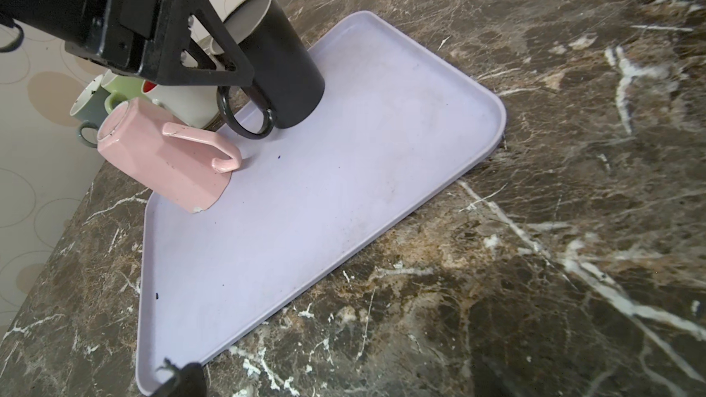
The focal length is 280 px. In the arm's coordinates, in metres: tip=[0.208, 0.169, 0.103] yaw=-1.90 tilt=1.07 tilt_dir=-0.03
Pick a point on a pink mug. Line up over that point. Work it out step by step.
Pink mug: pixel (181, 160)
Where the gripper would land: (414, 381)
Gap right in the image ≈ -0.203 m
Gap up in the image ≈ 0.192 m
Image right, in the arm's axes = (cos(yaw), sin(yaw)) = (cos(-1.90), sin(-1.90)) = (-0.323, -0.946)
Image up, in the arm's axes = (-sin(yaw), cos(yaw)) = (0.946, -0.323)
Move = gap right × image right + gap up × image up = -0.203 × (-0.323, -0.946) + 0.192 × (0.946, -0.323) = (0.247, 0.130) m
Target = tip + move = (0.208, 0.169) + (0.247, 0.130) = (0.455, 0.299) m
Length of the move = √(0.247² + 0.130²) = 0.279 m
Lined up before the move (within 0.02 m)? 0.279 ≥ 0.02, so no
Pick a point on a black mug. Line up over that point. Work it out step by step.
Black mug: pixel (286, 91)
Where the gripper would land: (414, 381)
Gap right in the image ≈ -0.089 m
Gap up in the image ≈ 0.249 m
Image right, in the arm's axes = (cos(yaw), sin(yaw)) = (cos(-1.90), sin(-1.90)) = (-0.323, -0.946)
Image up, in the arm's axes = (-sin(yaw), cos(yaw)) = (0.946, -0.323)
Move = gap right × image right + gap up × image up = -0.089 × (-0.323, -0.946) + 0.249 × (0.946, -0.323) = (0.264, 0.004) m
Target = tip + move = (0.208, 0.169) + (0.264, 0.004) = (0.472, 0.173) m
Length of the move = √(0.264² + 0.004²) = 0.264 m
Lined up before the move (within 0.02 m)? 0.264 ≥ 0.02, so no
